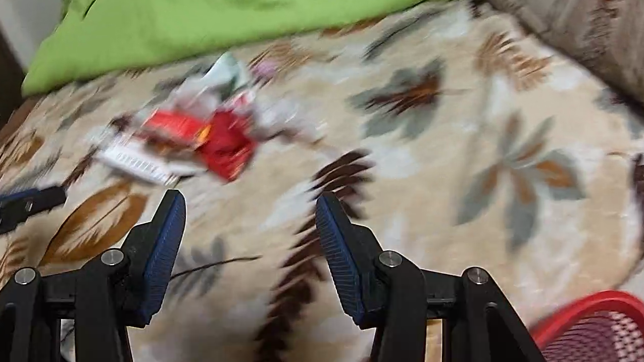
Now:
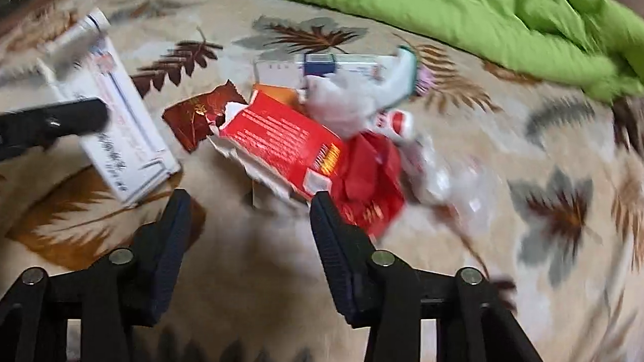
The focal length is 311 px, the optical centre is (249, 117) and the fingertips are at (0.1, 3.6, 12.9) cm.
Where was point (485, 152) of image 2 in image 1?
[318, 89]
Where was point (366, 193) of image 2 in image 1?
[225, 144]
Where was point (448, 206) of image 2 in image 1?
[283, 131]
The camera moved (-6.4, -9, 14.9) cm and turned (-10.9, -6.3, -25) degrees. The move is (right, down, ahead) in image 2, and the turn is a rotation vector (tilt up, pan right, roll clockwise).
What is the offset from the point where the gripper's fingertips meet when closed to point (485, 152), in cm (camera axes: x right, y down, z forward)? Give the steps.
In image 1: (318, 89)
Lens distortion: too large to triangulate
Depth by eye: about 22.9 cm
Right of the camera: about 22.2 cm
Down from the camera: about 3.2 cm
From the fingertips = (right, down, depth) - fingertips = (22.2, 3.2, 22.9) - (0.1, 3.6, 12.9) = (22.1, -0.4, 10.0) cm
Between the fingers? no
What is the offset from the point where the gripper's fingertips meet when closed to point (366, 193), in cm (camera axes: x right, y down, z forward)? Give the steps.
In image 1: (225, 144)
Lens distortion: small
With the camera's turn undone = (225, 144) rotated by (10.9, 6.3, 25) degrees = (262, 81)
Shift in y = 81 - 193 = -112 px
Pixels from centre = 81 - 117 = -36 px
Depth = (focal length * move down - pixels from centre * move ahead) / shift = (311 * (-9) - (-36) * 14.9) / (-112) = (-2799 - (-536.4)) / (-112) = -2262.6 / (-112) = 20.2 cm
Right of the camera: about 8.2 cm
Down from the camera: about 5.3 cm
From the fingertips = (right, down, depth) - fingertips = (8.2, 5.3, 20.2) - (0.1, 3.6, 12.9) = (8.1, 1.7, 7.3) cm
Between the fingers? no
